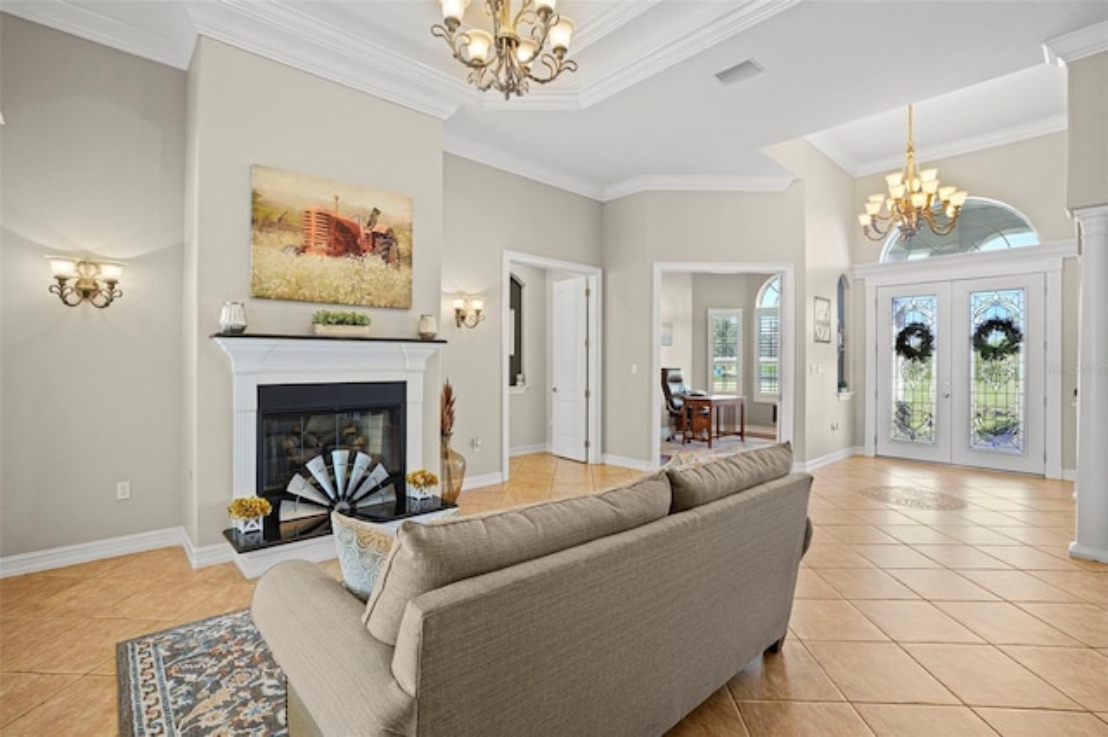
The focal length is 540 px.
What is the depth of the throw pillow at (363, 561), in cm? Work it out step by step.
Endpoints: (363, 520), (363, 600)
Real size ≈ 22.7 cm
Size in pixels = 600 - 520 = 80 px
Depth = focal length * real size / size in pixels = 540 * 22.7 / 80 = 153.2 cm
